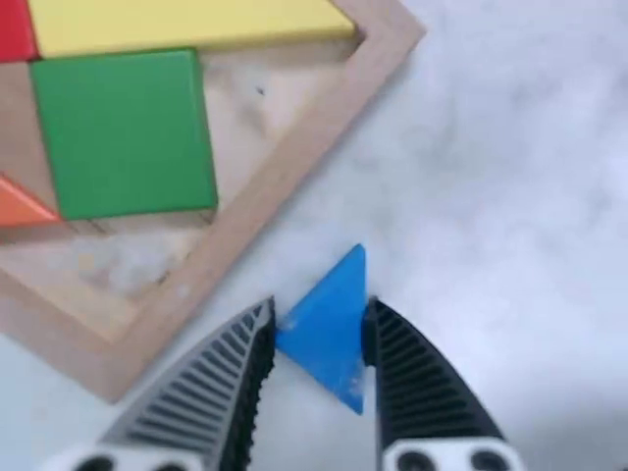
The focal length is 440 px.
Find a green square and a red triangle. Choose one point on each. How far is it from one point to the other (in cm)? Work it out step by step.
Green square: at (125, 130), depth ≈ 9.9 cm
Red triangle: at (21, 210), depth ≈ 10.4 cm
Offset across the image ≈ 3.2 cm
Depth offset = 10.4 − 9.9 = 0.5 cm
Total distance = √(offset across the image² + depth offset²) = √(3.2² + 0.5²) = 3.2 cm
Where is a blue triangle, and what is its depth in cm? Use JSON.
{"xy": [319, 334], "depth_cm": 10.5}
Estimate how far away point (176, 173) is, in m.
0.102
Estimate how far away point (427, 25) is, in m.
0.101
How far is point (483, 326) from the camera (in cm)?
11.9
